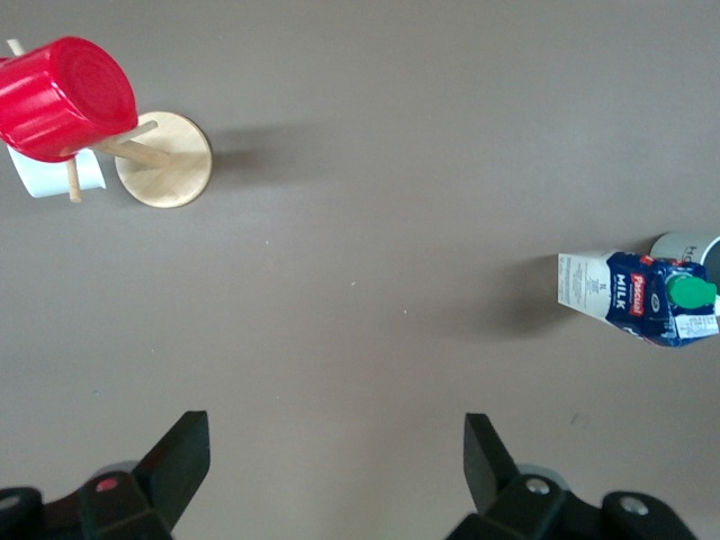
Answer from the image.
Give the depth of the point at (404, 234) relative to the camera. Answer in a sentence.
=> The z-distance from the camera to the point at (404, 234) is 60.3 centimeters.
Compared with the point at (111, 486), is the point at (410, 302) farther from the camera?
=> yes
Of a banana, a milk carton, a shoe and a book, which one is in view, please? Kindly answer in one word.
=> Carton
between the milk at (636, 297) and the cup at (689, 249) which is further from camera
Answer in a sentence.
=> Between the milk at (636, 297) and the cup at (689, 249), the one lying at greater depth is the cup.
the point at (701, 266) further from lens than the point at (210, 485)
=> no
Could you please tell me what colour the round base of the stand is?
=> Light wood, pale beige
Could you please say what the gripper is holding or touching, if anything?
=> Nothing
